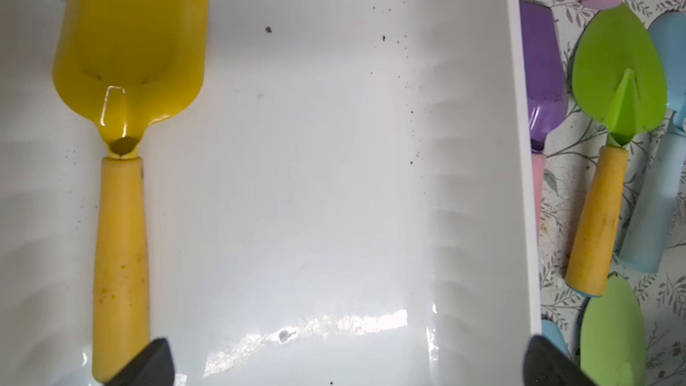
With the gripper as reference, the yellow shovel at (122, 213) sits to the left.
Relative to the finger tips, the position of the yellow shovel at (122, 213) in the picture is higher.
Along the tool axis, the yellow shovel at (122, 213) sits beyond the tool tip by 78 millimetres.
